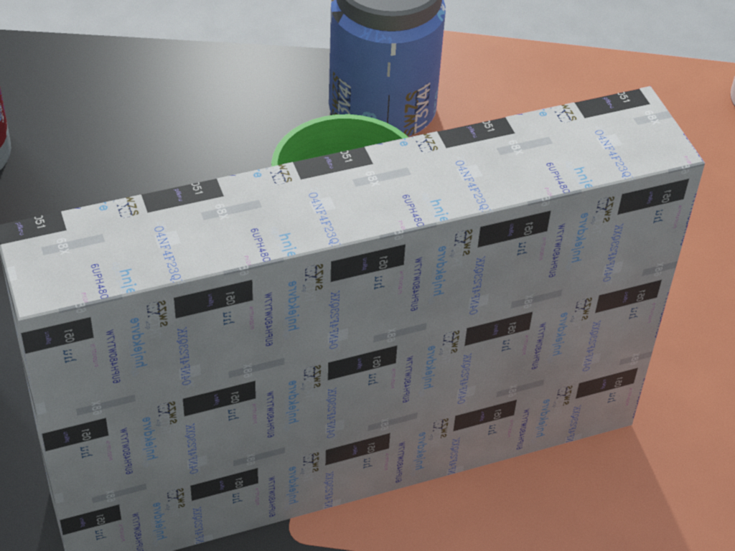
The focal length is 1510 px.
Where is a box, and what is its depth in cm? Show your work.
Location: (347, 319)
Edge pixels: (31, 399), (676, 261)
Apparent span = √((676 - 31)² + (399 - 261)²) = 660 px
Actual span ≈ 30.3 cm
Depth = focal length · actual span / apparent span = 1510 · 30.3 / 660 = 69.3 cm
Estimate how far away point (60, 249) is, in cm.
61.6
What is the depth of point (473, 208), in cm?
64.1
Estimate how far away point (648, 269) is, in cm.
71.0
